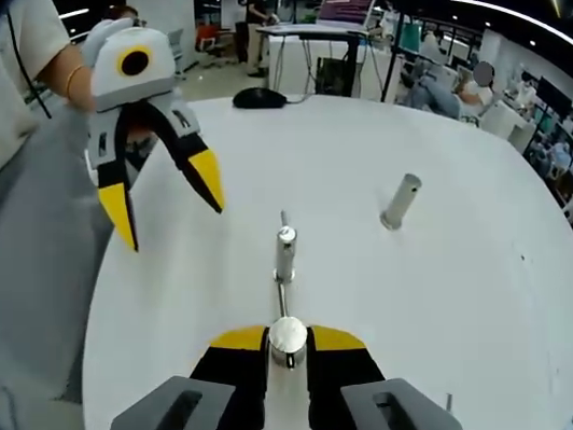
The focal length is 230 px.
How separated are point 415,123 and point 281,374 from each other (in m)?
0.550

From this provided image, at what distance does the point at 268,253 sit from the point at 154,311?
120mm

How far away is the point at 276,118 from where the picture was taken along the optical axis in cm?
39.8

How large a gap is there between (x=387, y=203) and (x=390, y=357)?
0.179 metres

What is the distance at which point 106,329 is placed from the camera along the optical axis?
0.142 m

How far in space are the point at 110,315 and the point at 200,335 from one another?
98 millimetres

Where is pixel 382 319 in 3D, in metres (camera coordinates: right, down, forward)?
(0.084, 0.089, 0.170)

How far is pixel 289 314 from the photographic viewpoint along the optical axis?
0.172 m

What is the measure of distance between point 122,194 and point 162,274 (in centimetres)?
9.7

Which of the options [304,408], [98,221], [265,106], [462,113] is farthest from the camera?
[462,113]

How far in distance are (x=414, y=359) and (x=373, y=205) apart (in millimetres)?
176

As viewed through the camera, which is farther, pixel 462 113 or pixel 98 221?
pixel 462 113

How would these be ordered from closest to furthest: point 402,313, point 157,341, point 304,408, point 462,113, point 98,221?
point 304,408 < point 157,341 < point 402,313 < point 98,221 < point 462,113

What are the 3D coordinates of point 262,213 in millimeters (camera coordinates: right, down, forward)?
(-26, -1, 242)

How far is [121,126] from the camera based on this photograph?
14.2 cm

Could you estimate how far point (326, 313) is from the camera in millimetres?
174

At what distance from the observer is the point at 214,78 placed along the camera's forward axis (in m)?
3.020

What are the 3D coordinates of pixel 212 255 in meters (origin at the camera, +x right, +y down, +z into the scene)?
(-0.069, 0.038, 0.205)

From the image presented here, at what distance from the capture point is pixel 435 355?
14.3cm

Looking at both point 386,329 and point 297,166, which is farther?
point 297,166

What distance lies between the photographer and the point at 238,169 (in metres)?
0.290

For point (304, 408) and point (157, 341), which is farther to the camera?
point (157, 341)

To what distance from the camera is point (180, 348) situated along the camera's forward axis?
5.71 inches
